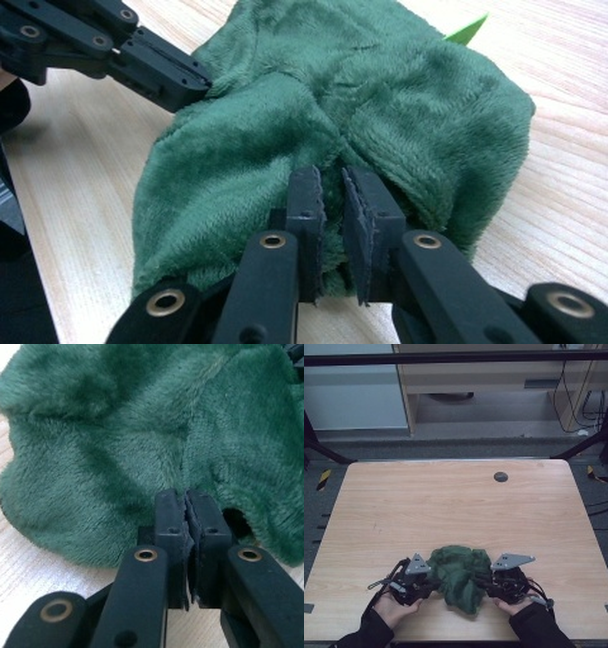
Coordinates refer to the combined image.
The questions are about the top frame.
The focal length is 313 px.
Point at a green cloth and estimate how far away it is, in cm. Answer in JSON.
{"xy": [344, 108], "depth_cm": 11.1}
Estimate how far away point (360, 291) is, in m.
0.080
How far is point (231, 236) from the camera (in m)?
0.088
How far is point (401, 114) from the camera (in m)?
0.112
